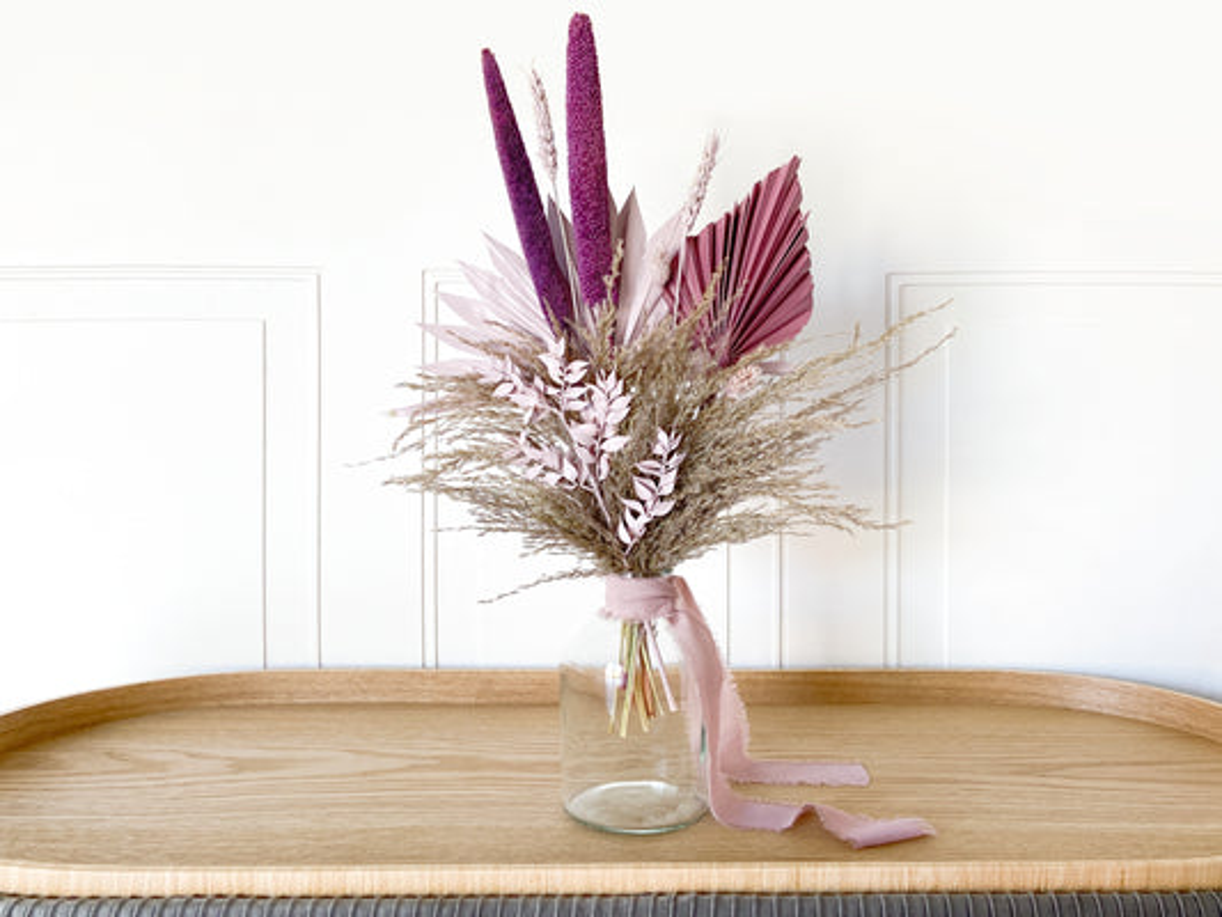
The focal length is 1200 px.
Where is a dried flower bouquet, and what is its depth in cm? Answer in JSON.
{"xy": [636, 372], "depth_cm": 74.2}
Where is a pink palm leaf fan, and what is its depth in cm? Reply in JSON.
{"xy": [750, 271], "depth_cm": 86.4}
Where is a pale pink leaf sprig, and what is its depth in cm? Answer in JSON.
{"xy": [574, 418], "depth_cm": 75.1}
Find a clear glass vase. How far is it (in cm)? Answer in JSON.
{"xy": [627, 732], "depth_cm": 79.3}
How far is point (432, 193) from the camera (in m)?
1.059
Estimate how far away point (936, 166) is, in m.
1.051
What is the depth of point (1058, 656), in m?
1.066
